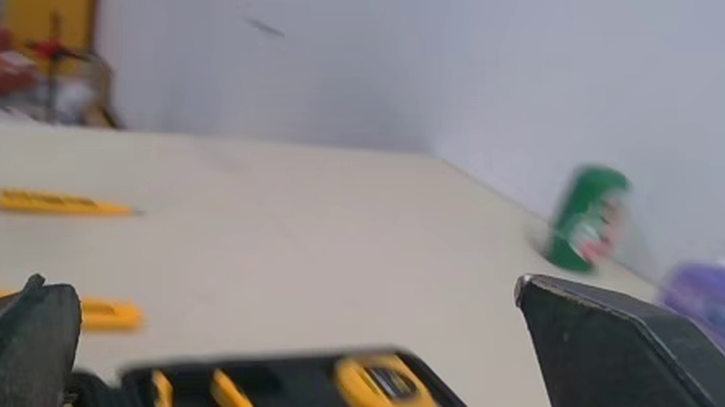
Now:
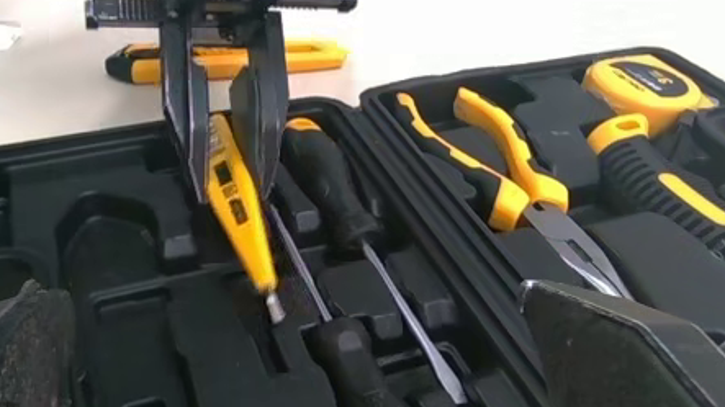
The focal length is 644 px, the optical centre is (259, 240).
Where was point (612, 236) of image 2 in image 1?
out of view
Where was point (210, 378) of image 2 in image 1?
out of view
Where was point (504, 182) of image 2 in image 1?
out of view
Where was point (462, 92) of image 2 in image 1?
[217, 375]
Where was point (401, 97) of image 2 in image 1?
[155, 375]
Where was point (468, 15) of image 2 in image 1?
[268, 293]
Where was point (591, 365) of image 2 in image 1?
on the gripper
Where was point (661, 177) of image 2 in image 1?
out of view
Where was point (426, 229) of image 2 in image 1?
out of view
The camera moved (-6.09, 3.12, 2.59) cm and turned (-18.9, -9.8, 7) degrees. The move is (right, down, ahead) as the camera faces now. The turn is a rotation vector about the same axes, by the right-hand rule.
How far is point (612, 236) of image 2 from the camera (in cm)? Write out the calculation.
Match in image 1: out of view, so can't triangulate
Depth by eye ≈ 24.1 cm
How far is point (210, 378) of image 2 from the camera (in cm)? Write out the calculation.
Match in image 1: out of view, so can't triangulate
Depth by eye ≈ 20.3 cm
